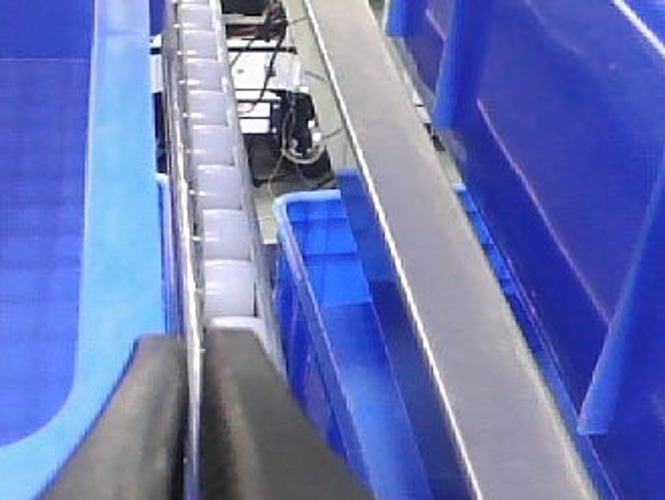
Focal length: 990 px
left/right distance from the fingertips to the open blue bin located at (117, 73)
left 1.8 cm

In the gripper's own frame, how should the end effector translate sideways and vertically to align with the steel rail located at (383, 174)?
right 8.6 cm, down 9.8 cm

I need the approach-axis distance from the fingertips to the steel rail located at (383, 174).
roughly 29.7 cm

